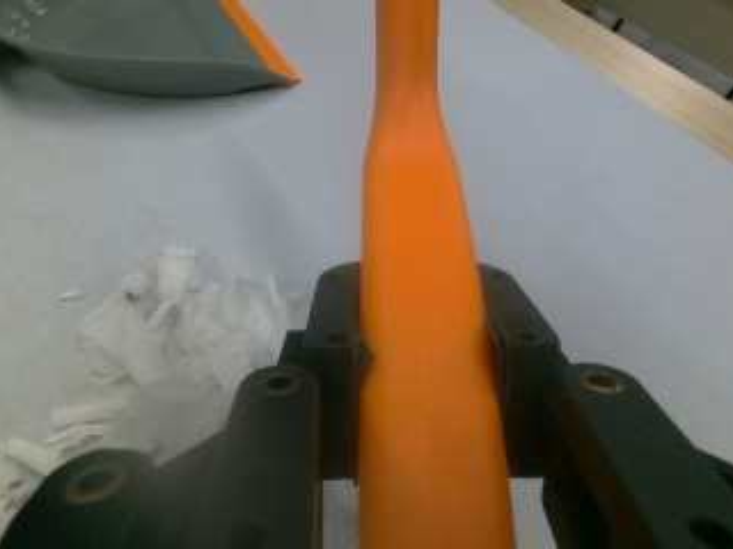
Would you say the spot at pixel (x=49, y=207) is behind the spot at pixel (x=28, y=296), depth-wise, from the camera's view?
yes
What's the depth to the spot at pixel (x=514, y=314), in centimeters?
8.6
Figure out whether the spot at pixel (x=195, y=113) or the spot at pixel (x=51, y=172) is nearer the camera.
spot at pixel (x=51, y=172)
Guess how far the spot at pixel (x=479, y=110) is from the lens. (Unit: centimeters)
28.6
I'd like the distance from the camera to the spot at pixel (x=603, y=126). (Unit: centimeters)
28.6
